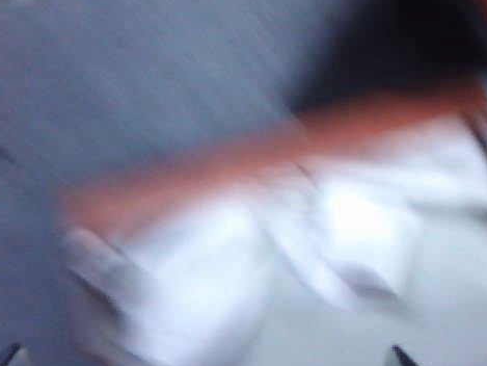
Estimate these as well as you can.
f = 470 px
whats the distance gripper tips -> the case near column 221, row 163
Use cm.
8.7 cm
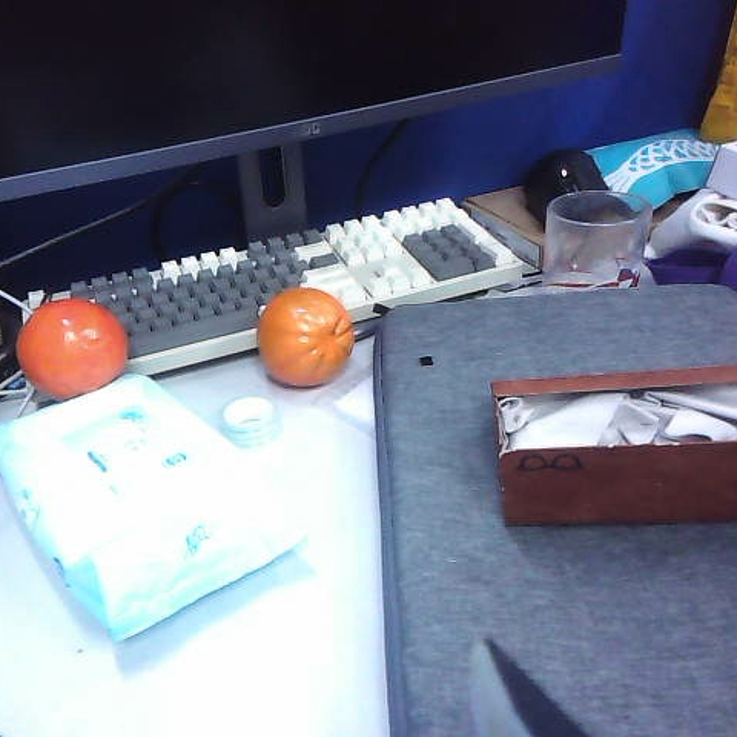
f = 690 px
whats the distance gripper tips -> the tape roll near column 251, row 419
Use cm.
40.3 cm
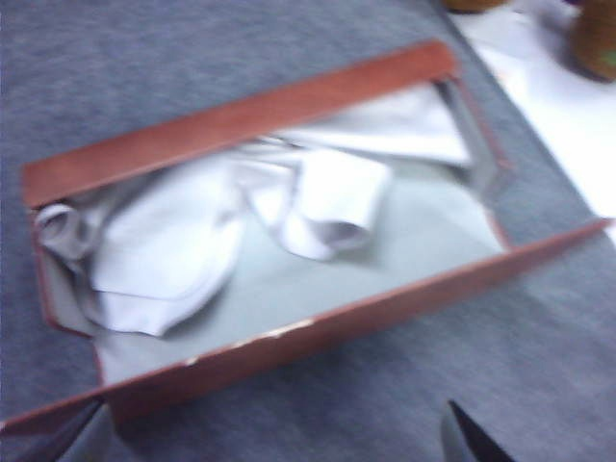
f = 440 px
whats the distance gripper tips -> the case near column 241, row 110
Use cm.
10.1 cm
